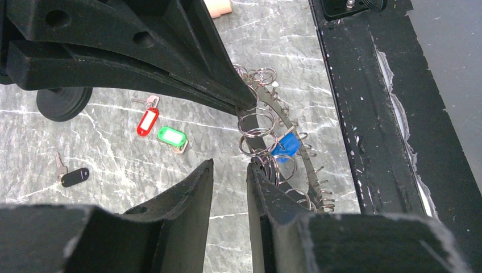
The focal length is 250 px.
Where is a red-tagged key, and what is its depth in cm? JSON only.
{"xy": [151, 114], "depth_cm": 38.9}
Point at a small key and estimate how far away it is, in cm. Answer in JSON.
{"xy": [61, 172], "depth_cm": 40.5}
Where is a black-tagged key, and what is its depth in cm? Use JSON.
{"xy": [75, 176], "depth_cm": 39.3}
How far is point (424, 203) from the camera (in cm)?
26.9
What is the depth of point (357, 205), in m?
0.289
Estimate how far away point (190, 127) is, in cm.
36.9
